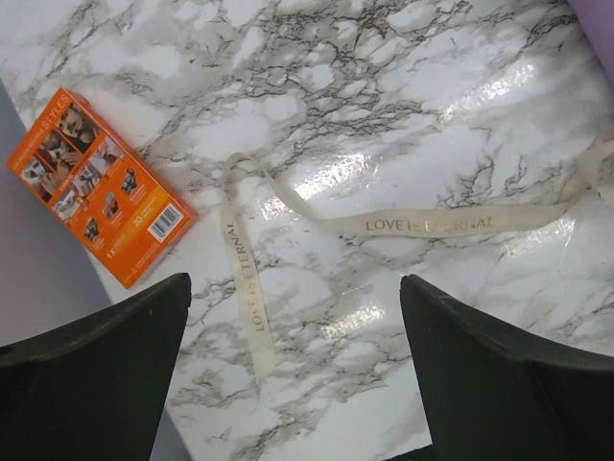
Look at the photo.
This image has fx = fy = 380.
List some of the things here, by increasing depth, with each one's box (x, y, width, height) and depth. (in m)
1. beige ribbon: [222, 132, 392, 251], 0.332 m
2. orange box: [7, 88, 191, 200], 0.353 m

